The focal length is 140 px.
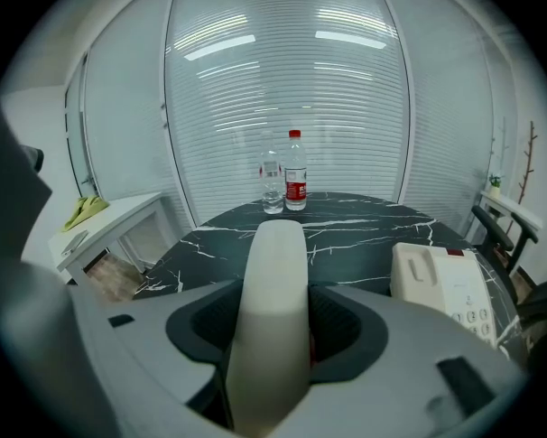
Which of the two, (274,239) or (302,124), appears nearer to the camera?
(274,239)

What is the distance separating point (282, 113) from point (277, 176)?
304mm

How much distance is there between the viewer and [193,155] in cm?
54.8

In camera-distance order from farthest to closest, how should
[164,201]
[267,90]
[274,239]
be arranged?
[164,201] > [267,90] > [274,239]

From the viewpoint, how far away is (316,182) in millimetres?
556

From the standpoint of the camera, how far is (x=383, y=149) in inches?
17.37

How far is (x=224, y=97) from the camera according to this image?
0.415 m

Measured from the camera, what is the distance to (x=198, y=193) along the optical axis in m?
0.646

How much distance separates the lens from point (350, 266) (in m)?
0.205

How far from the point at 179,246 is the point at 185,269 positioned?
0.087 meters

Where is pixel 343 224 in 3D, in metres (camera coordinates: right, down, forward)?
(0.176, 0.014, 0.320)

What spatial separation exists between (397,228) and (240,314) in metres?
0.390

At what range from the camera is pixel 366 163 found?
483 mm

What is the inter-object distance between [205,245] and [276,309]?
248 millimetres

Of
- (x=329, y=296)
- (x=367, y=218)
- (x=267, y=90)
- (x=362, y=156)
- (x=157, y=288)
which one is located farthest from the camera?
(x=362, y=156)

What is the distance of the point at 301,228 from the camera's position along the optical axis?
0.459 feet

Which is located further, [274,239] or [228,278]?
[228,278]

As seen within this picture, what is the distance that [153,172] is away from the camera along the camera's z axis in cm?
58.7

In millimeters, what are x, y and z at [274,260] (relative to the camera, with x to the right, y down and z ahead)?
(1, 36, 114)

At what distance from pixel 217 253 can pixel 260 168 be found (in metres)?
0.229

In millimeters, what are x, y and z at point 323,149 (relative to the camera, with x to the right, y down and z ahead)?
(199, -276, 485)

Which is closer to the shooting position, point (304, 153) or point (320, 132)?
point (304, 153)

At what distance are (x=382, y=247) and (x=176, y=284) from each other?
1.279ft
